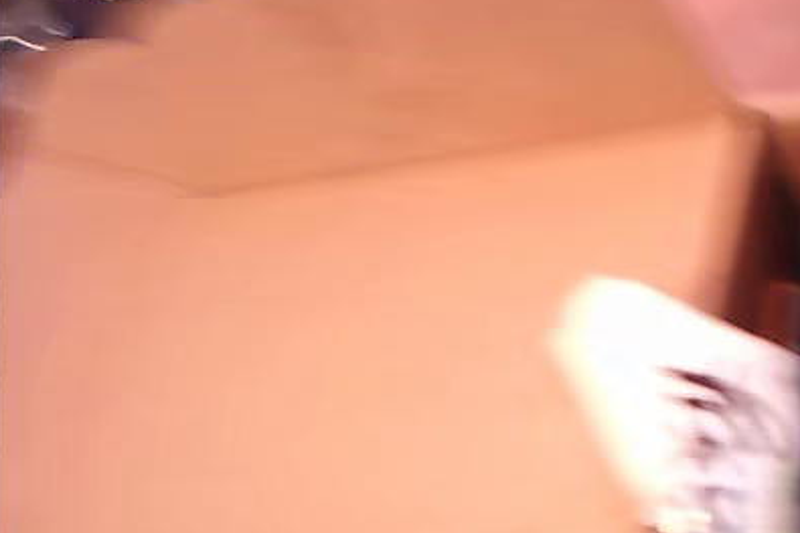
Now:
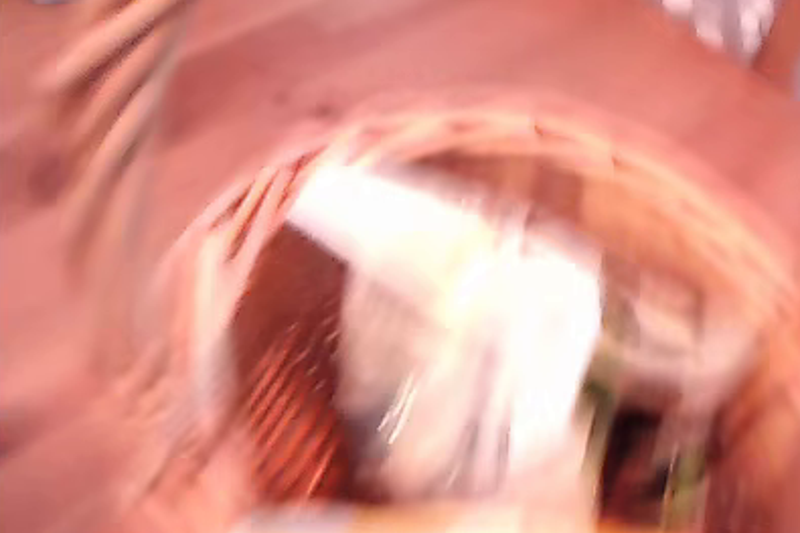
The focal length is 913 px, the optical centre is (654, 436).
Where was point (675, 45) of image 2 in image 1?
out of view
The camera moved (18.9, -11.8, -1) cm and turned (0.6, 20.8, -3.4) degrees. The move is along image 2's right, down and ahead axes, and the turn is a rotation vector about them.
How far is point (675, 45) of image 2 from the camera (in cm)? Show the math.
Match in image 1: out of view, so can't triangulate
Depth by eye ≈ 45.0 cm
